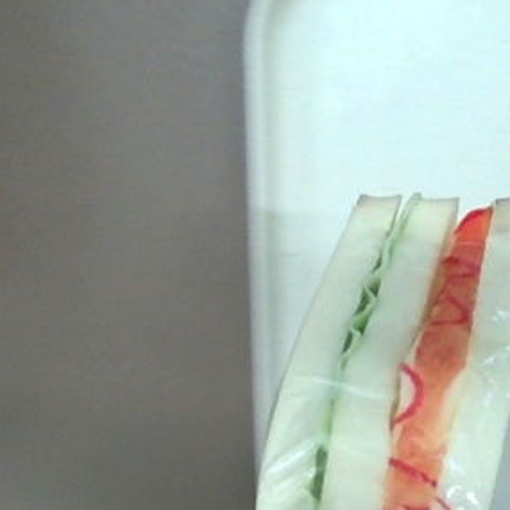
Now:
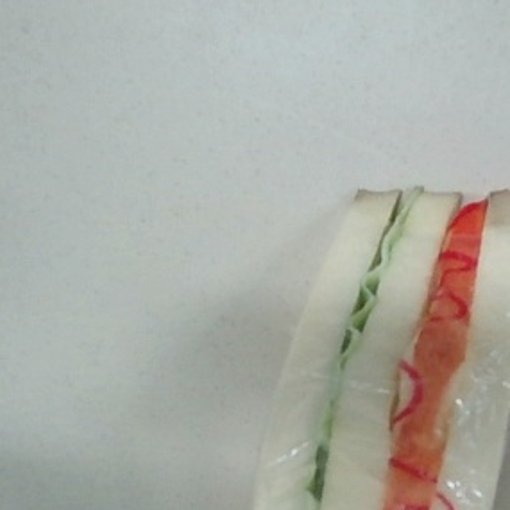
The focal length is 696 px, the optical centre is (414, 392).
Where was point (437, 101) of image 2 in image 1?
out of view
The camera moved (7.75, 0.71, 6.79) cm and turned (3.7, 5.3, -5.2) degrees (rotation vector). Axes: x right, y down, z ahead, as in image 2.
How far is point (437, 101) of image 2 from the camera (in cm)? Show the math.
In image 1: out of view, so can't triangulate
Depth ≈ 17.7 cm
